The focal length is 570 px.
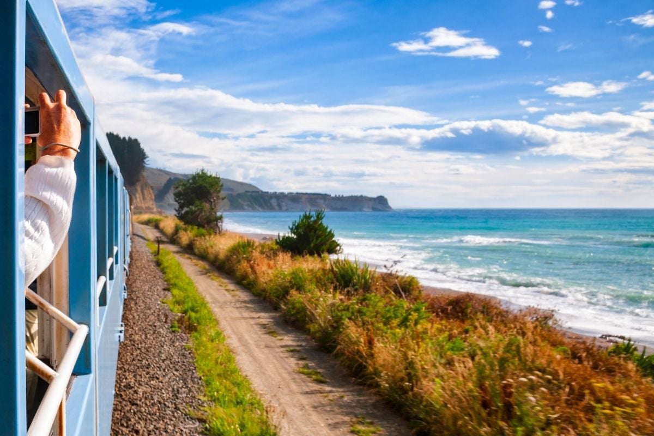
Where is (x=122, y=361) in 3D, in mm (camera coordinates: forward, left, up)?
(6816, 2464, -1729)

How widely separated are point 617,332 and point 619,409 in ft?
32.9

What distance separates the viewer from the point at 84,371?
2699 millimetres

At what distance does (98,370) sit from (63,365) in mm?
1268

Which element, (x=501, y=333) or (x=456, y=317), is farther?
(x=456, y=317)

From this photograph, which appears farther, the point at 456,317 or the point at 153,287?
the point at 153,287

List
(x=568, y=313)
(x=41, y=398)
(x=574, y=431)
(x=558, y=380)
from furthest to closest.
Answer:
1. (x=568, y=313)
2. (x=558, y=380)
3. (x=574, y=431)
4. (x=41, y=398)

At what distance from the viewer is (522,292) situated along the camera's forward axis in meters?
19.7

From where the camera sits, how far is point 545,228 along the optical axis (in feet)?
256

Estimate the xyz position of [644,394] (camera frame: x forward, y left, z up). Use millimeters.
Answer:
(4906, -2751, -1528)

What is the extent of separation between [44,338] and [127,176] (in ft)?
246

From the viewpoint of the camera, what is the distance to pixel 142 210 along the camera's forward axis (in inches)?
2975

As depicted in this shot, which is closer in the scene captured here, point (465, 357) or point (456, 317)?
point (465, 357)

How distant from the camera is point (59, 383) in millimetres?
1734

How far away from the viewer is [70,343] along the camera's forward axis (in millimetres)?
2170

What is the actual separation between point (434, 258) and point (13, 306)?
1303 inches

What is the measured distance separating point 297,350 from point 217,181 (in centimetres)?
2643

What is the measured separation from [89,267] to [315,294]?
8.25 meters

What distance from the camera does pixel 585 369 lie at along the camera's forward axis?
5.59 m

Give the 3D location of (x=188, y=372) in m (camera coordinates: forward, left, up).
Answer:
(6.70, 1.64, -1.83)

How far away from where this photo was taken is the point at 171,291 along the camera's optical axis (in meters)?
12.6

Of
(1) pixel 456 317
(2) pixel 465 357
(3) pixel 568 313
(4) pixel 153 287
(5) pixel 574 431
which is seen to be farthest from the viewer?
(3) pixel 568 313

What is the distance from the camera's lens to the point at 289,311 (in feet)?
36.2
